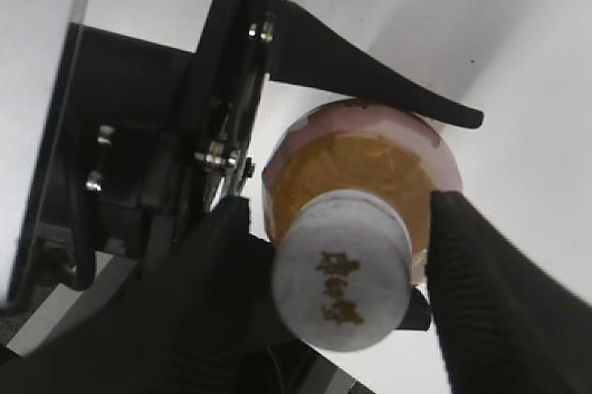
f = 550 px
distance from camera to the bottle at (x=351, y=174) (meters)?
Depth: 0.148 meters.
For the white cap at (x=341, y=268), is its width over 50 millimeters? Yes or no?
No.
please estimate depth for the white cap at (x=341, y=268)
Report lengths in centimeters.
It's roughly 10.9 centimeters from the lens.
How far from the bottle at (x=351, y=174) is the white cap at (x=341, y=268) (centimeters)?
Best guess: 4.2 centimeters.
